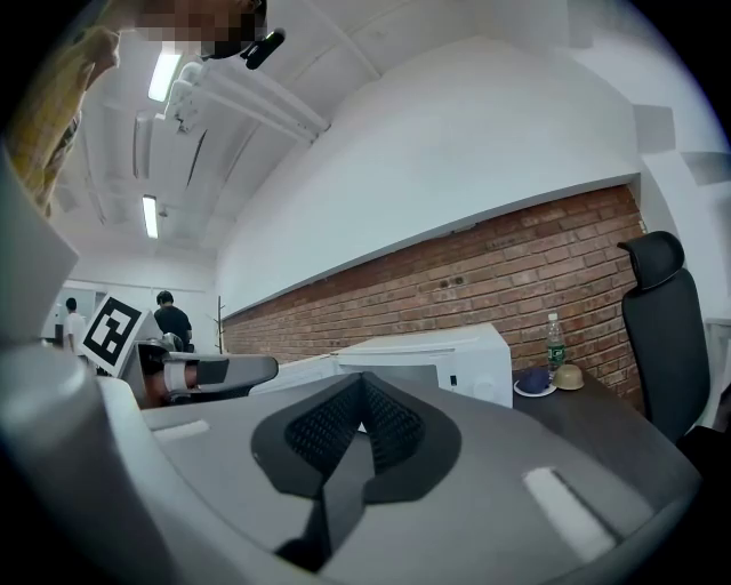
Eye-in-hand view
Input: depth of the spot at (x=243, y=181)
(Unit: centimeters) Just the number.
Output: 181.4
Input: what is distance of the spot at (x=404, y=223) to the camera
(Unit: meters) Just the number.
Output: 0.764
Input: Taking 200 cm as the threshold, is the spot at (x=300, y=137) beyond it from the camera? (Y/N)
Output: N.
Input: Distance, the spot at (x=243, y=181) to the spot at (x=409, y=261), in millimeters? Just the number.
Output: 2476
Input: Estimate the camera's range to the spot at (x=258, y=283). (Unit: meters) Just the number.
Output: 1.611
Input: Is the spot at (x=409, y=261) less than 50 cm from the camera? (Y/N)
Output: N.
